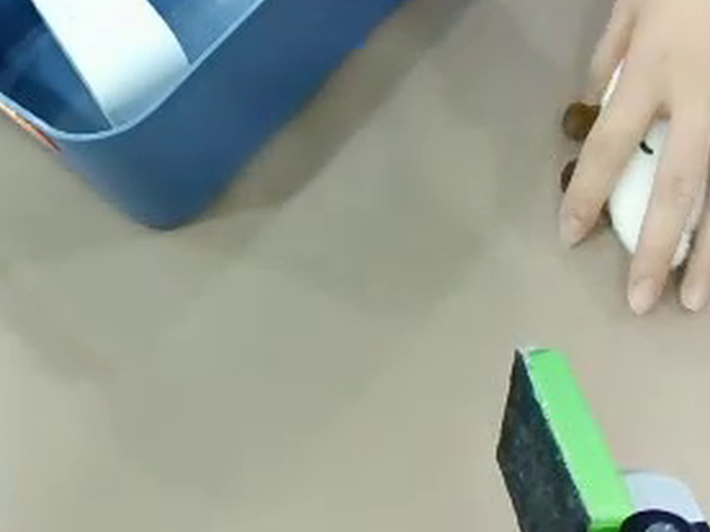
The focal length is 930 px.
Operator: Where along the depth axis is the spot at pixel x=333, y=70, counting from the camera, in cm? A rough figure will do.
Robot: Estimated at 49 cm.
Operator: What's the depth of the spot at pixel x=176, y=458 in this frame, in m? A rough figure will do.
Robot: Roughly 0.42 m from the viewpoint.
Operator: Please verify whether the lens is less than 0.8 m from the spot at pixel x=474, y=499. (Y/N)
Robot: Y
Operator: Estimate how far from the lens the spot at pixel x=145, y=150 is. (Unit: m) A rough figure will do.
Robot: Roughly 0.41 m from the viewpoint.
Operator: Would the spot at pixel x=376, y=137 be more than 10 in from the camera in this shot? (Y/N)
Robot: Y
